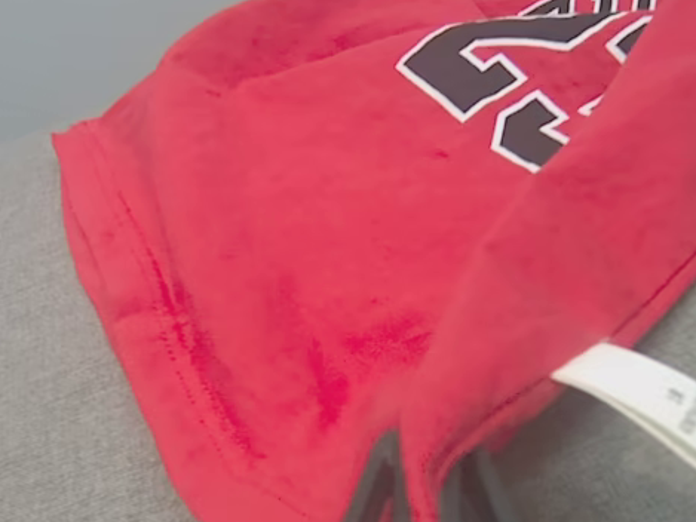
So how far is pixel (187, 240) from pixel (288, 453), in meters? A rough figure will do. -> The distance is about 0.08m.
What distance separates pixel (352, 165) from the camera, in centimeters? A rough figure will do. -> Roughly 25cm.
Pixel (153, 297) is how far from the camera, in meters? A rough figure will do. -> Somewhere near 0.21m.
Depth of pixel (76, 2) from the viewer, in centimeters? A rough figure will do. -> The camera is 64cm from pixel (76, 2).
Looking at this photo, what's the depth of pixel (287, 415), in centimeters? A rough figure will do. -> It's roughly 17cm from the lens.
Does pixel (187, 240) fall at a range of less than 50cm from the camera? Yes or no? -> yes
